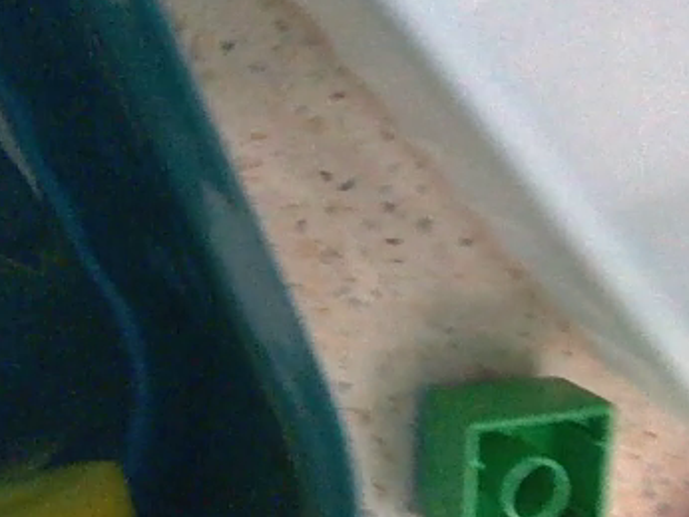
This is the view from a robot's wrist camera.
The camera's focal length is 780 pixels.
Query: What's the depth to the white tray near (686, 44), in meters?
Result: 0.163 meters
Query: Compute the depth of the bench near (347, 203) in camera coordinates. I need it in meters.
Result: 0.145 meters
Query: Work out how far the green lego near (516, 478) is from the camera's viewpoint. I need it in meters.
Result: 0.143 meters
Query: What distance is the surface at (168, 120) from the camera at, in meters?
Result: 0.071 meters
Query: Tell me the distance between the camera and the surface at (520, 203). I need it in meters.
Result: 0.156 meters
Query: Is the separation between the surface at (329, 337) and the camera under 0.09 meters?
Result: No
